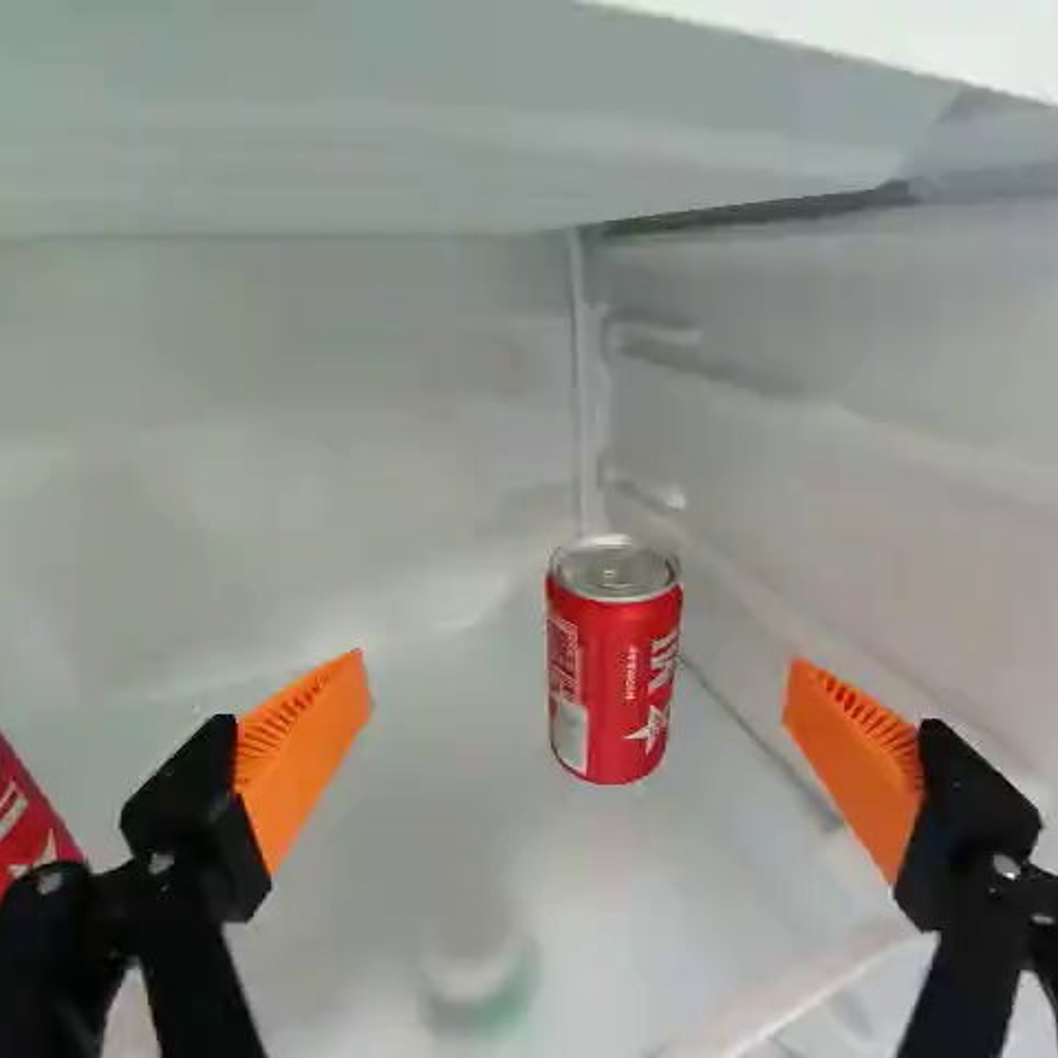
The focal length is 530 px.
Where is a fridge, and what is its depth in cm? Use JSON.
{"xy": [281, 318], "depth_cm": 26.6}
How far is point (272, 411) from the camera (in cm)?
27.9
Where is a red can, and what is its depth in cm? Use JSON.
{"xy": [613, 589], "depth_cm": 20.5}
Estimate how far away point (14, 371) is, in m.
0.231
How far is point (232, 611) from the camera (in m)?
0.306
